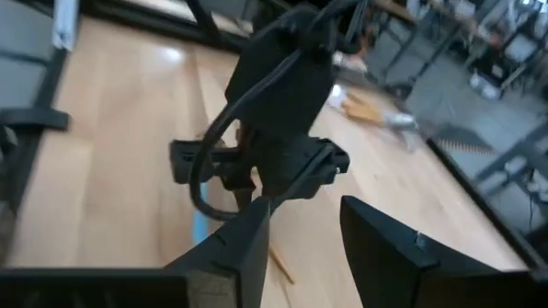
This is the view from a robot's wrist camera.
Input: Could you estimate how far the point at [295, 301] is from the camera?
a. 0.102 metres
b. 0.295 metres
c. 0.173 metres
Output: b
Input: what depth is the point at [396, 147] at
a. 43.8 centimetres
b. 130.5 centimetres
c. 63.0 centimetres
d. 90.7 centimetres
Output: c
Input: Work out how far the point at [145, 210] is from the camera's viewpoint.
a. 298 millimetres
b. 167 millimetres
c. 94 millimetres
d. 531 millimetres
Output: a
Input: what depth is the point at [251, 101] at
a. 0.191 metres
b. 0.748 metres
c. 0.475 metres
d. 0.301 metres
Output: a
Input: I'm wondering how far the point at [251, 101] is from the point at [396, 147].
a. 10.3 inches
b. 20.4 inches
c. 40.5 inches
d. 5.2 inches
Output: b
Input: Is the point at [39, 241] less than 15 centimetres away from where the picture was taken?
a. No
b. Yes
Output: a
